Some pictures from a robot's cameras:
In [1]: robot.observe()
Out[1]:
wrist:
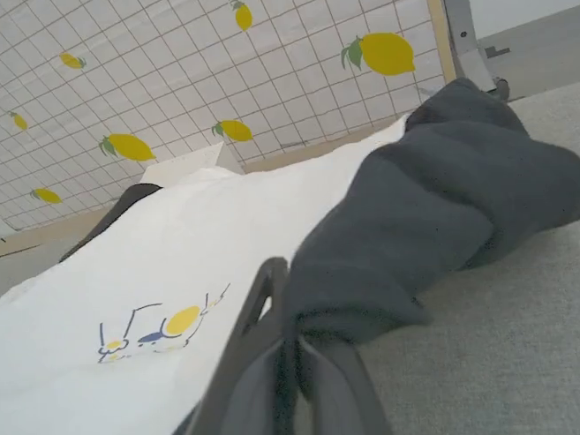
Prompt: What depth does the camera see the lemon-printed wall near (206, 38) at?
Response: Roughly 0.791m.

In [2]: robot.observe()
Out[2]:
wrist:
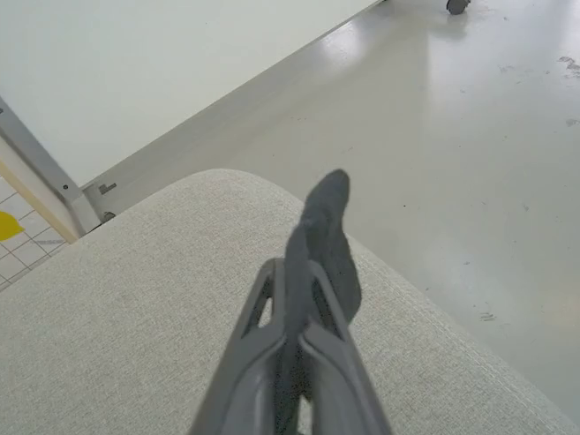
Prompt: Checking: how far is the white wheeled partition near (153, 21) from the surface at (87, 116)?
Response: Roughly 0.264m.

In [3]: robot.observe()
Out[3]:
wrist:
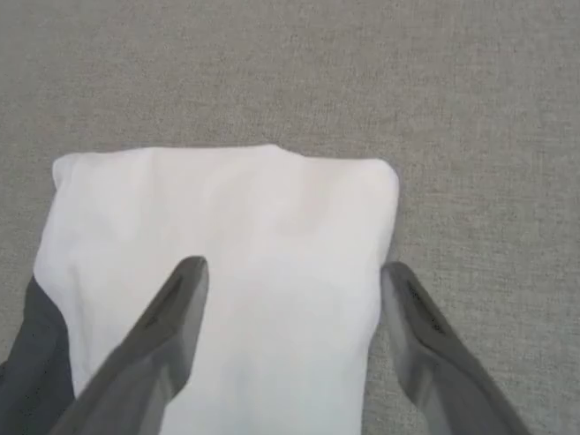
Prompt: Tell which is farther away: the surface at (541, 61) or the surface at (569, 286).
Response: The surface at (541, 61).

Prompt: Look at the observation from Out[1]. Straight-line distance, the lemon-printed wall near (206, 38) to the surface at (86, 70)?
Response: Roughly 0.273m.

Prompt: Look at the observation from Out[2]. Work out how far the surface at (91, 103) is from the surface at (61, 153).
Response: Roughly 0.137m.

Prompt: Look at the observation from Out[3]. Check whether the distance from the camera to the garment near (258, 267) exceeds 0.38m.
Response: Nope.

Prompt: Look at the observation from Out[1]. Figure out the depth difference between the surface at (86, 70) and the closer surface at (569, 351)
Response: Roughly 0.687m.

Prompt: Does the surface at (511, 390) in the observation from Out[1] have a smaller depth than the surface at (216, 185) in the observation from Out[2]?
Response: Yep.

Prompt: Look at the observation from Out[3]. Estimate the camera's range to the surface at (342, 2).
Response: Roughly 0.265m.

